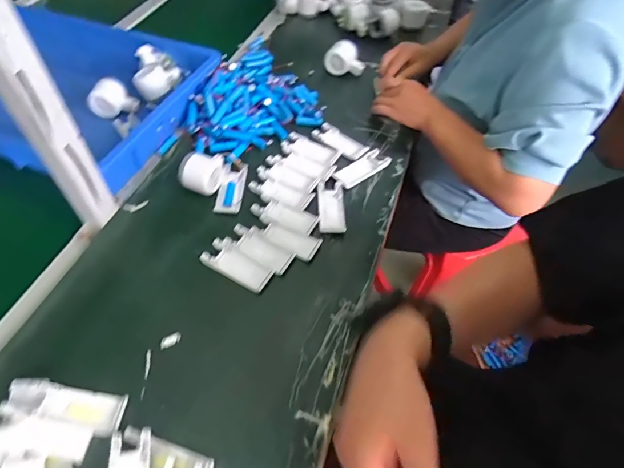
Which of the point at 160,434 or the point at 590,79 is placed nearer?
the point at 160,434

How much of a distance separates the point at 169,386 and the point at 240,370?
0.088 metres

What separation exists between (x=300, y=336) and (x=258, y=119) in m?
0.430

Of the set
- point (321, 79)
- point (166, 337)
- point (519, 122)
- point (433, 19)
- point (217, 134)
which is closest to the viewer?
point (166, 337)

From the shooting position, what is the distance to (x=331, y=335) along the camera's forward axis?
1.637ft

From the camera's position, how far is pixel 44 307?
518 millimetres

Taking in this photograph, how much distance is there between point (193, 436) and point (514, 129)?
59.2cm

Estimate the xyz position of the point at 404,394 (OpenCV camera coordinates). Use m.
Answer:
(0.067, 0.118, 0.290)

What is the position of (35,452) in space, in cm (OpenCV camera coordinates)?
(-29.1, 23.0, 38.2)

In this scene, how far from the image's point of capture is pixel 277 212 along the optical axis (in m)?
0.615

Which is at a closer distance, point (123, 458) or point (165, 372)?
point (123, 458)

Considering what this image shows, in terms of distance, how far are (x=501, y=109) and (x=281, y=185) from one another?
0.359 metres

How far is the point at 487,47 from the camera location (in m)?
0.636

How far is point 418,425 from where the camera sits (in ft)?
0.927

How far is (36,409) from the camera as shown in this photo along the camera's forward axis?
0.392 metres

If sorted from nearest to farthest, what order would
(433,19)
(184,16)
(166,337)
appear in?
(166,337)
(433,19)
(184,16)

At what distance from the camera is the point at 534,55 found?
0.553 m

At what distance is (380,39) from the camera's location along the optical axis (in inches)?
40.31

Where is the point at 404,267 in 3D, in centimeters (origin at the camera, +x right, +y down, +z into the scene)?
(33.0, 12.3, 142.2)

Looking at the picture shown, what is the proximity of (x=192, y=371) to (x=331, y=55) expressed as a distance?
2.307 feet

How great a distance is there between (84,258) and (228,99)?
1.265ft

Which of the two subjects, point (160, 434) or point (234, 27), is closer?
point (160, 434)

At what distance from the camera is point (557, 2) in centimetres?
53.2
